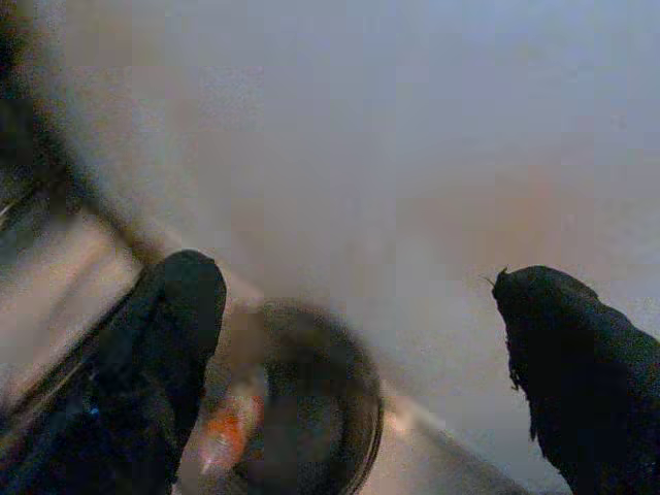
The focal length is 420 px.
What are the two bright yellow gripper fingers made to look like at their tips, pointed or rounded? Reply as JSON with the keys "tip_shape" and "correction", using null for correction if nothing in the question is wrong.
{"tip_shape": "rounded", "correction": "The gripper fingers are black, not bright yellow."}
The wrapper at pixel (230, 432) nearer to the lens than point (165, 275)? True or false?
false
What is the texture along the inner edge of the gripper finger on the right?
Rough and frayed
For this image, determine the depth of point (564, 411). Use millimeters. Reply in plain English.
76 mm or so.
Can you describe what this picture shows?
A blurry close-up shows two dark gripper fingers in front of a pale grey surface, with a dark round object and a small orange-and-white item between them near the bottom.
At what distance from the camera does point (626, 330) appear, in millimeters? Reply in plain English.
Maybe 69 mm.
